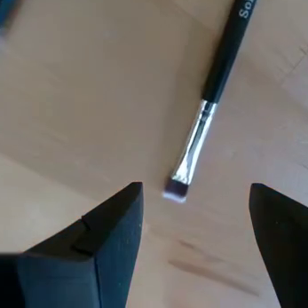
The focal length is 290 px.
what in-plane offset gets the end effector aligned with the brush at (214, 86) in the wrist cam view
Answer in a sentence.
Pointing the fingers straight at the brush at (214, 86) calls for a shift of 6 millimetres right and 37 millimetres up.
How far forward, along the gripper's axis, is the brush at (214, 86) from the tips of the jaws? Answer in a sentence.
Counting only the direction the gripper points, the brush at (214, 86) is ahead of the jaw tips by 22 millimetres.
